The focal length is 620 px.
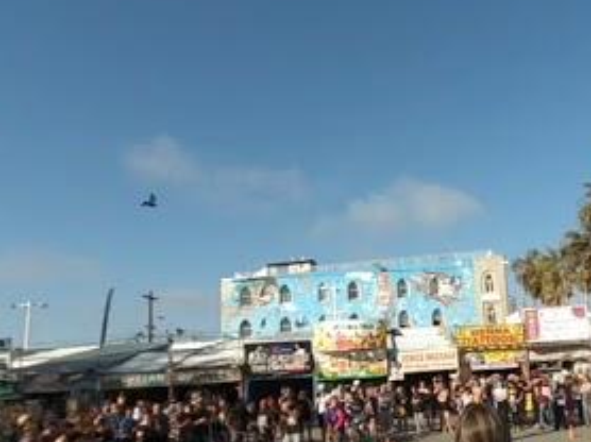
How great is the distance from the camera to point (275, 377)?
30112 millimetres

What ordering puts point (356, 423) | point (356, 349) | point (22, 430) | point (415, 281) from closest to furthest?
1. point (22, 430)
2. point (356, 423)
3. point (356, 349)
4. point (415, 281)

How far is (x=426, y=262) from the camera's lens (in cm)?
4383

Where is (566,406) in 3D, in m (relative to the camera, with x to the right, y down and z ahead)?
(8.60, 5.97, 18.04)

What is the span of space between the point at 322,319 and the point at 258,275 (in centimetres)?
626

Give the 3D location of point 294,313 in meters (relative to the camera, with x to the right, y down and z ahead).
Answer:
(0.15, 6.87, 45.98)

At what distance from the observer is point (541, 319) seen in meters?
31.2

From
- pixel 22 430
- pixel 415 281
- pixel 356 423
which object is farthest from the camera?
pixel 415 281

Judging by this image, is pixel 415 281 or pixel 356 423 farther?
pixel 415 281

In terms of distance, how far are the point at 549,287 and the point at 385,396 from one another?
26.2m

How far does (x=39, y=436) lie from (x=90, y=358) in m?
22.1

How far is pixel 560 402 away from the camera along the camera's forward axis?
18401 mm

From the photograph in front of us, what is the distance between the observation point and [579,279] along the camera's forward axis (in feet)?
114

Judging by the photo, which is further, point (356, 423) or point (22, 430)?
point (356, 423)

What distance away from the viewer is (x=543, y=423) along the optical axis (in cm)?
1951

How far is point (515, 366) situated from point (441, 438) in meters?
13.8

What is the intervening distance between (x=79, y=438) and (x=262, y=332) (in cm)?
3642

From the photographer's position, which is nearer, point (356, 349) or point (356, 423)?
point (356, 423)

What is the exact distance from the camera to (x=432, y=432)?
21110mm

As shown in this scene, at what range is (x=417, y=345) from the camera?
31.0 metres

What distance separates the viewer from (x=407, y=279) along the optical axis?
144 feet

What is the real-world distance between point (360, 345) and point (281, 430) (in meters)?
12.3

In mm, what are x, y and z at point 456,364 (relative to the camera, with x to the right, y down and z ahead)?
(7998, 7218, 29581)
